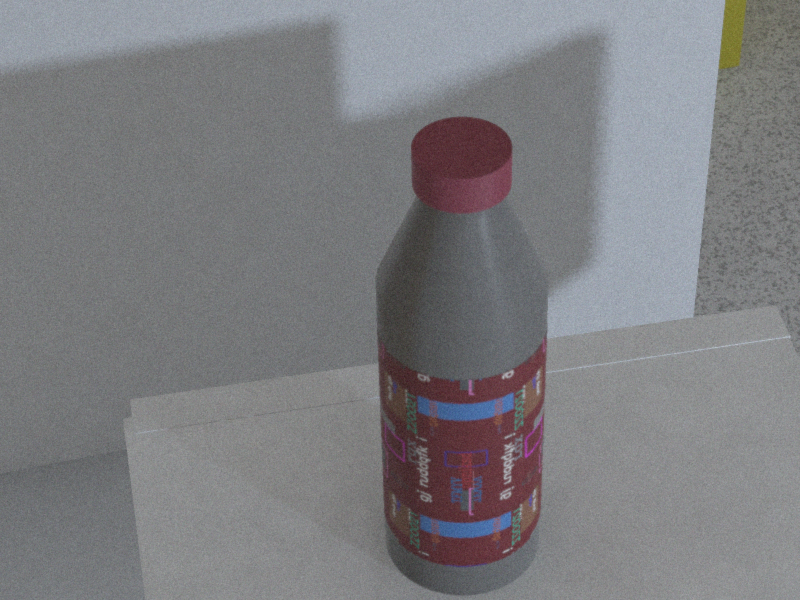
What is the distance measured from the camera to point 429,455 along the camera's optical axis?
0.663 m

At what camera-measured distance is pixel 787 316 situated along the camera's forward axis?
7.767 ft

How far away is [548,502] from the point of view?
73.7cm

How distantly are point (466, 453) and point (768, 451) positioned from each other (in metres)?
0.147

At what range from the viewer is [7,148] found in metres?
1.000

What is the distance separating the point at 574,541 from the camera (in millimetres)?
723

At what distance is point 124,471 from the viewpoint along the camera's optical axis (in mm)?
1141

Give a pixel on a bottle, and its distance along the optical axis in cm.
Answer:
[462, 368], 63.4 cm

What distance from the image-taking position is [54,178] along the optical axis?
1019 mm

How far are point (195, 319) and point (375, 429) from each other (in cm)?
35.4

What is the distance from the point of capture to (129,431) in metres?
0.768

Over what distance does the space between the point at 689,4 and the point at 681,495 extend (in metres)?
0.382

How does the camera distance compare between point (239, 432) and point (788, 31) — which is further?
point (788, 31)

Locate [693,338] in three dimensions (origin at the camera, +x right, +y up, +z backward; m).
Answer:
(0.113, -0.015, -0.797)

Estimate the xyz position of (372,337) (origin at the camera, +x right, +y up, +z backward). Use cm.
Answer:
(-1.5, -2.1, -114.5)

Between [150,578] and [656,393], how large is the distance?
20.2 cm

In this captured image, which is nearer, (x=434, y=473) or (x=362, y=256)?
(x=434, y=473)
